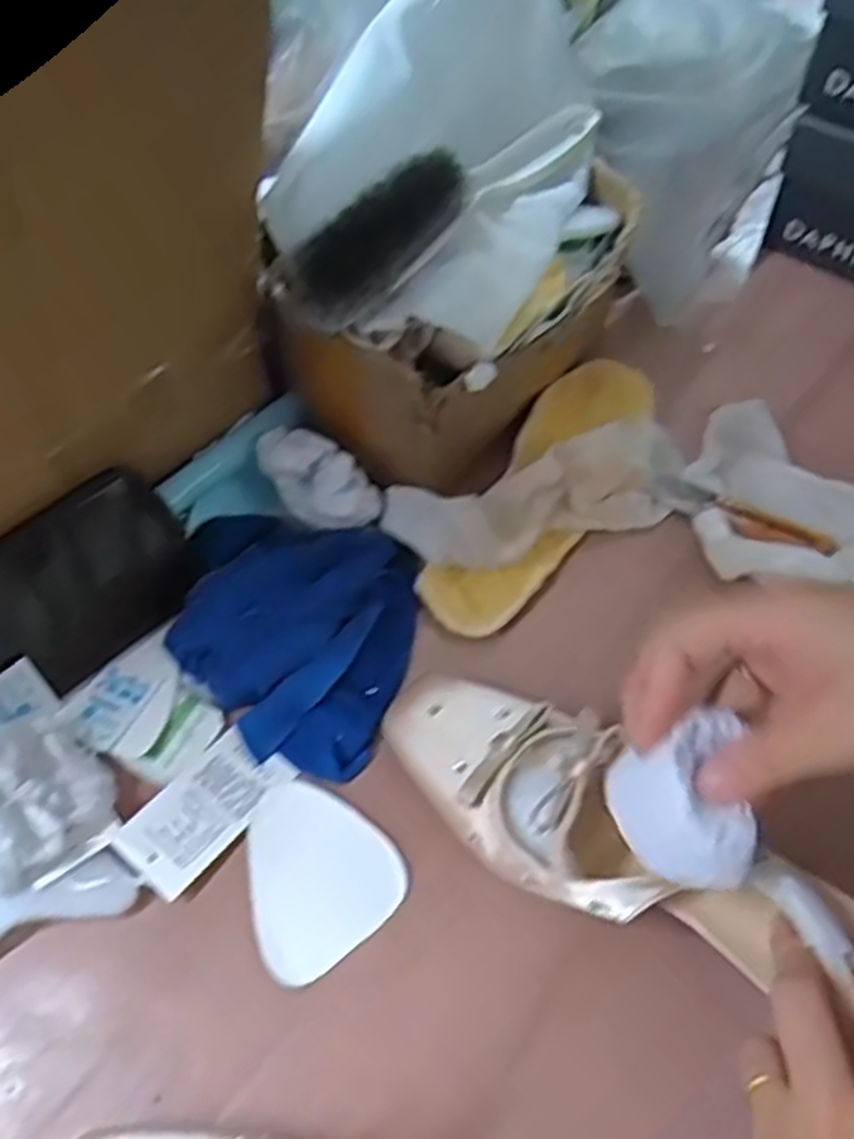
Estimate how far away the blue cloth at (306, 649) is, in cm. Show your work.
Endpoints: (298, 526), (298, 769)
Physical size ≈ 12.4 cm
Apparent size = 769 − 526 = 243 px
Focal length ≈ 870 px
Depth = focal length × physical size / apparent size = 870 × 12.4 / 243 = 44.4 cm
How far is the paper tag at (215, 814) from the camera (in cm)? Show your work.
Endpoints: (281, 755), (149, 887)
Physical size ≈ 8.8 cm
Apparent size = √((281 − 149)² + (887 − 755)²) = 187 px
Depth = focal length × physical size / apparent size = 870 × 8.8 / 187 = 40.9 cm
